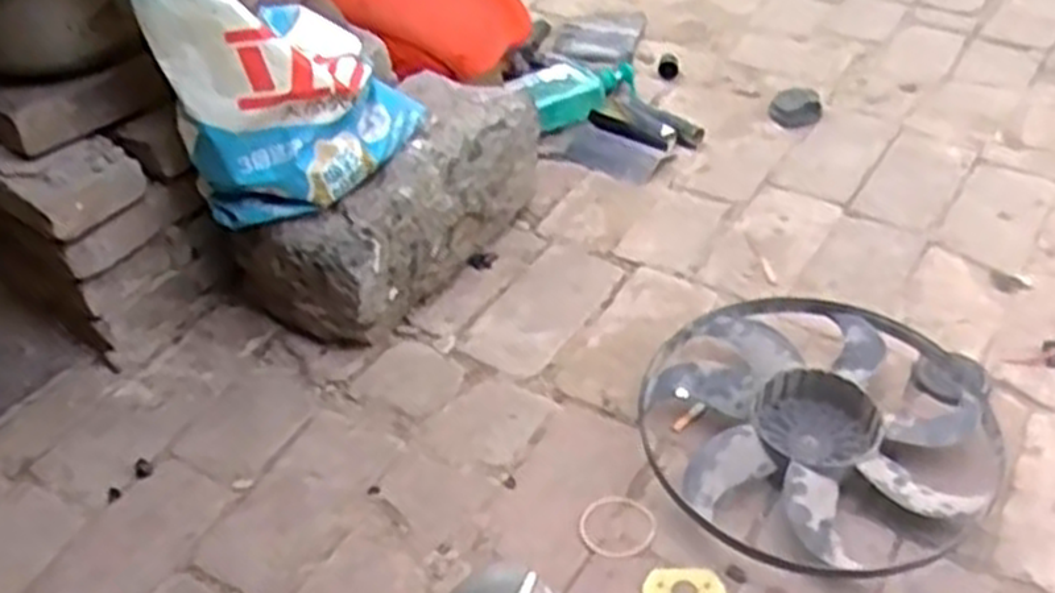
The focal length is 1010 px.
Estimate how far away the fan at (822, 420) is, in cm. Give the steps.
Edge pixels: (641, 436), (1003, 439)
True size ≈ 37.5 cm
Size in the image = √((1003 - 641)² + (439 - 436)²) = 362 px
Distance from the camera = focal length · true size / size in the image = 1010 · 37.5 / 362 = 104.6 cm
